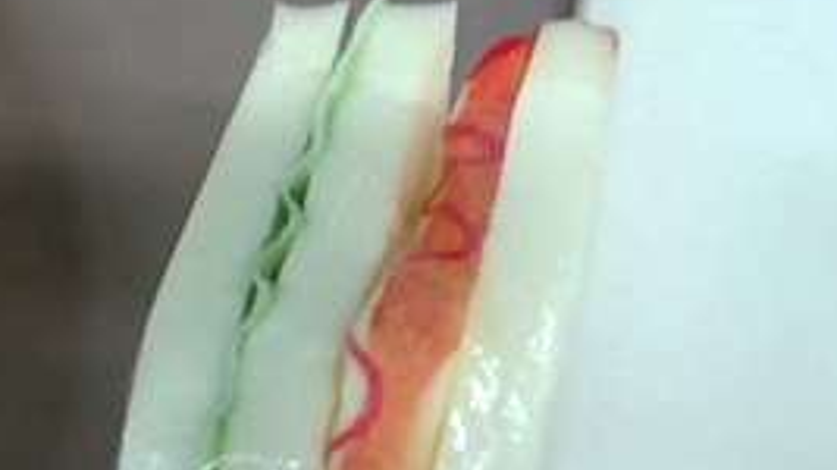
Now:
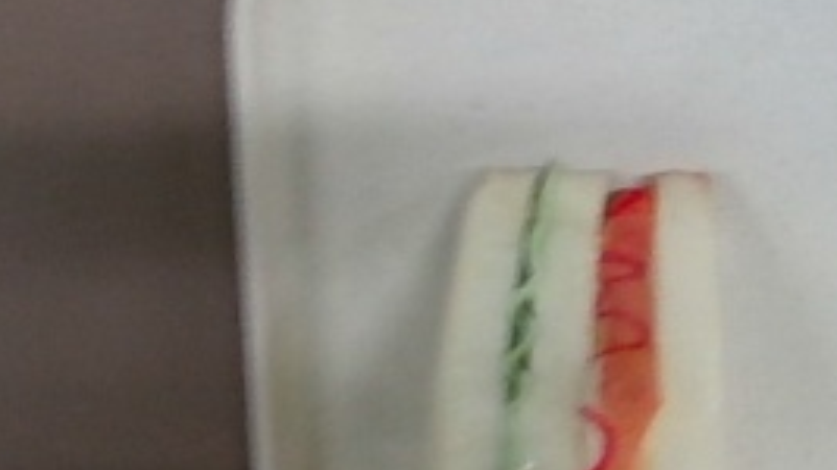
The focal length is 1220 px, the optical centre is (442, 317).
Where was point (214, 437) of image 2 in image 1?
hidden
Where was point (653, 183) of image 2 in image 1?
moved
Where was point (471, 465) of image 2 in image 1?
moved
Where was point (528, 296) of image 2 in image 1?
moved
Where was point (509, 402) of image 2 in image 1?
moved
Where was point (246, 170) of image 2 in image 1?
out of view
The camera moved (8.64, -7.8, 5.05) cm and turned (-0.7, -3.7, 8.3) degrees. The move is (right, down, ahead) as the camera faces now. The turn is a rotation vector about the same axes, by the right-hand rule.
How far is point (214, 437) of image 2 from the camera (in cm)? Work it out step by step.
In image 1: hidden, so can't triangulate
Estimated depth ≈ 28.3 cm
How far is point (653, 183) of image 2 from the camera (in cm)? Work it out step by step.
In image 1: it moved, so can't triangulate
Estimated depth ≈ 24.1 cm
